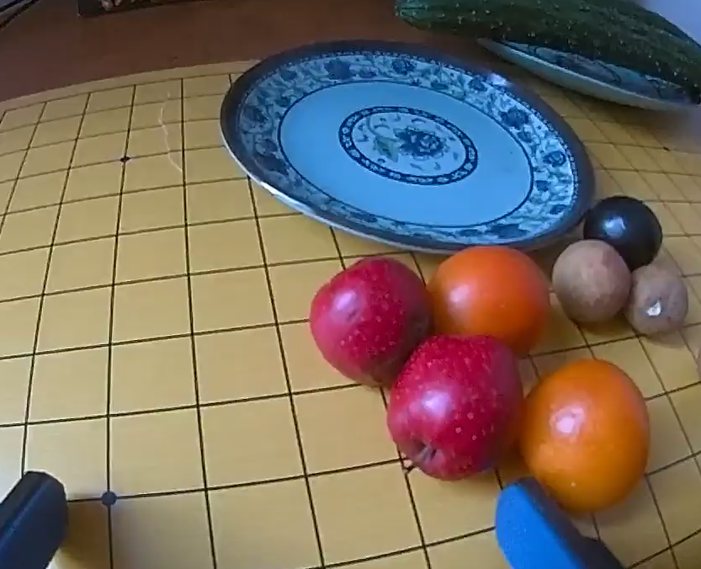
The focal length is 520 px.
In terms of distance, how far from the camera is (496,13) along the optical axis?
227mm

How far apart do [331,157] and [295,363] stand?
0.088 m

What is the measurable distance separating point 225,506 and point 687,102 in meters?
0.332

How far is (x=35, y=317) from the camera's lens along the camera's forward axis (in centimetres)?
13.4

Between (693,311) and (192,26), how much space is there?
1.047ft

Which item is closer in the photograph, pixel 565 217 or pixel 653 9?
pixel 565 217

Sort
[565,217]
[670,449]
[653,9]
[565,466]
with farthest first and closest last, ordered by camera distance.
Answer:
1. [653,9]
2. [565,217]
3. [670,449]
4. [565,466]

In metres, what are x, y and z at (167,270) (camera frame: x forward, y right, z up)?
(0.151, -0.056, 0.005)

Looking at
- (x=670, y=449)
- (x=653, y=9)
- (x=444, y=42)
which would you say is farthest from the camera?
(x=653, y=9)

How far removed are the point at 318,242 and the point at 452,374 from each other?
7.7 centimetres

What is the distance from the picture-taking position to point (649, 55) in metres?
0.238

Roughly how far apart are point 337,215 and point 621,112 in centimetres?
22.7

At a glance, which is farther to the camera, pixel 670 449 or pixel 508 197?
pixel 508 197

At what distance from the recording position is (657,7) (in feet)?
1.475

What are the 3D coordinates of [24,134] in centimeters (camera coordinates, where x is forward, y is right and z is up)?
(19.8, -14.8, 7.4)

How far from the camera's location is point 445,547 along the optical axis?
10.7 cm

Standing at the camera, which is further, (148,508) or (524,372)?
(524,372)

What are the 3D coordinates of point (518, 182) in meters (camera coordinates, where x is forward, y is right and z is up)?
(0.194, 0.067, 0.041)

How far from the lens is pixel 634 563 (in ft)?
0.347

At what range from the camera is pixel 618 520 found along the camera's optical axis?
0.114 meters

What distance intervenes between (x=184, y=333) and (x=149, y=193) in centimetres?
6.6

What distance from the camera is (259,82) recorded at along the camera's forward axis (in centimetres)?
20.8

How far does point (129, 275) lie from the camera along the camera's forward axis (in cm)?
14.8
